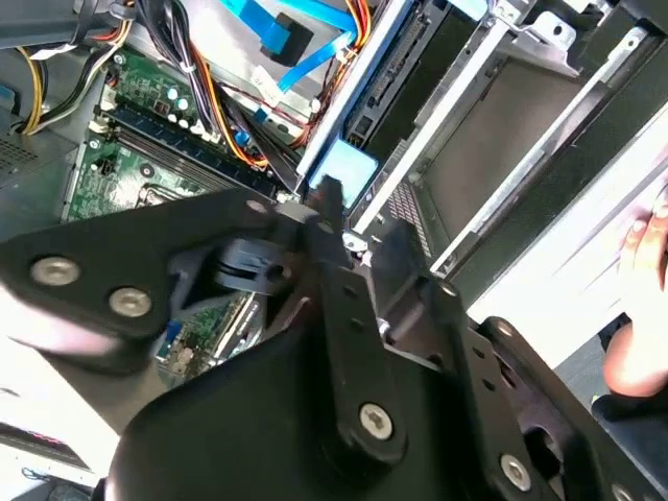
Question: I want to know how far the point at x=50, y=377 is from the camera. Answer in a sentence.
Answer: From the viewpoint of this photo, the point at x=50, y=377 is 6.4 cm away.

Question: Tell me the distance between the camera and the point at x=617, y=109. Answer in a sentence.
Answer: The image puts the point at x=617, y=109 at a depth of 15.4 cm.

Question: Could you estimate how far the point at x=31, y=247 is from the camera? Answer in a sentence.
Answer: Looking through the camera, the point at x=31, y=247 is about 6.7 cm away.

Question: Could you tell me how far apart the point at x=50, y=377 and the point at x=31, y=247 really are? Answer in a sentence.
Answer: Going straight from the point at x=50, y=377 to the point at x=31, y=247 covers 2.1 cm.

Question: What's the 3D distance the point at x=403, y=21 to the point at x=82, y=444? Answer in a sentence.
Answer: The vector from the point at x=403, y=21 to the point at x=82, y=444 has a length of 17.6 cm.

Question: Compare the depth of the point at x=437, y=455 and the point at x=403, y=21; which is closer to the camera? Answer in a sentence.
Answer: Depth-wise, of the point at x=437, y=455 and the point at x=403, y=21, the nearer is the point at x=437, y=455.

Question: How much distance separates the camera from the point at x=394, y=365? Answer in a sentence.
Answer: The z-distance from the camera to the point at x=394, y=365 is 8.7 cm.

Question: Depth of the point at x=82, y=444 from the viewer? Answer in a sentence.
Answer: The point at x=82, y=444 lies at roughly 6.5 cm from the camera.

